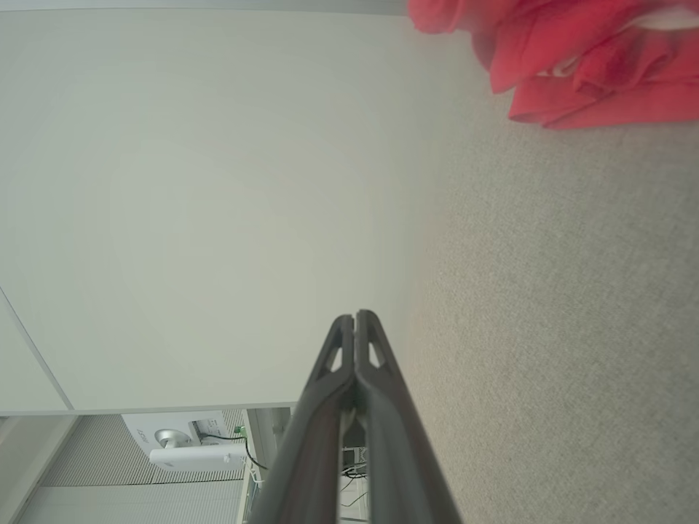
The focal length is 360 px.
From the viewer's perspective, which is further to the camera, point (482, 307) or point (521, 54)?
point (482, 307)

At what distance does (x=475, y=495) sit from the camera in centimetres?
28.7

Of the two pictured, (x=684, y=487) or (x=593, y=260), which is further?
(x=593, y=260)

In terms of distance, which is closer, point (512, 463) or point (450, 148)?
point (512, 463)

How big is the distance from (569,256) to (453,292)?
153 mm

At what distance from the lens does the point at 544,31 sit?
139 millimetres

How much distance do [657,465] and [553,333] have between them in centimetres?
6.8

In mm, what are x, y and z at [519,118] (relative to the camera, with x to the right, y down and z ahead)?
(95, -80, 198)

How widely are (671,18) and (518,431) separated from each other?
0.216 meters

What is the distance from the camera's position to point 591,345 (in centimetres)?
16.0

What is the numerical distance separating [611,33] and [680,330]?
0.107 meters

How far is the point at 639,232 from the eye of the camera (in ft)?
0.441

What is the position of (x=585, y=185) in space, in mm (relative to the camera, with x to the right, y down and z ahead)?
(107, -35, 161)

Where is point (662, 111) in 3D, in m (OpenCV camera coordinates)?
(0.110, -0.053, 0.121)

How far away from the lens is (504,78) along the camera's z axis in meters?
0.161

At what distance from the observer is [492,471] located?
0.257m

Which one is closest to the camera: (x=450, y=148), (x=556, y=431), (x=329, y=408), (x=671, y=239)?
(x=329, y=408)

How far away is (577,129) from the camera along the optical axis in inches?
6.44

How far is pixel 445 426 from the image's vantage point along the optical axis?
34.9 cm

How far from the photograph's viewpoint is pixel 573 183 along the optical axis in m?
0.167

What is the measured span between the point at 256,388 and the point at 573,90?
865mm

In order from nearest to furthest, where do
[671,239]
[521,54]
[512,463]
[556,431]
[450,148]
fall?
1. [671,239]
2. [521,54]
3. [556,431]
4. [512,463]
5. [450,148]

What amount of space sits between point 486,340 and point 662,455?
13.0 centimetres
